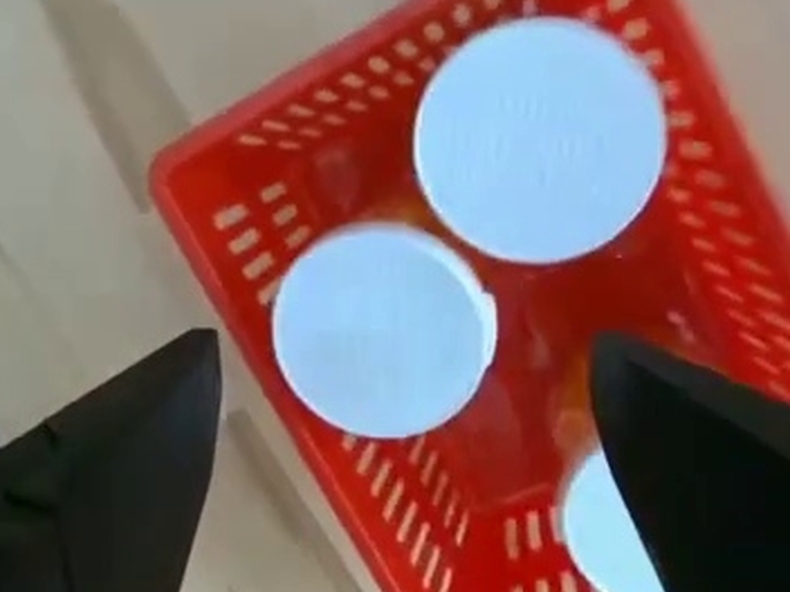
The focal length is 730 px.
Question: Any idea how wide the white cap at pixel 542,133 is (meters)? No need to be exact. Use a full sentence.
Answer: Side to side, the width of the white cap at pixel 542,133 is about 0.04 meters.

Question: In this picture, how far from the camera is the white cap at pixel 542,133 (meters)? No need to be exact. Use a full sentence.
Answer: Along the camera's viewing axis, the white cap at pixel 542,133 is 0.13 meters out.

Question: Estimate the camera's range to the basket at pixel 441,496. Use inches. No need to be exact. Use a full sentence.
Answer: The estimated depth of the basket at pixel 441,496 from the camera is 8 inches.

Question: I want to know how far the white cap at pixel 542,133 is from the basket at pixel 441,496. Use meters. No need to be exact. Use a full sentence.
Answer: A string stretched from the white cap at pixel 542,133 to the basket at pixel 441,496 would measure 0.12 meters.

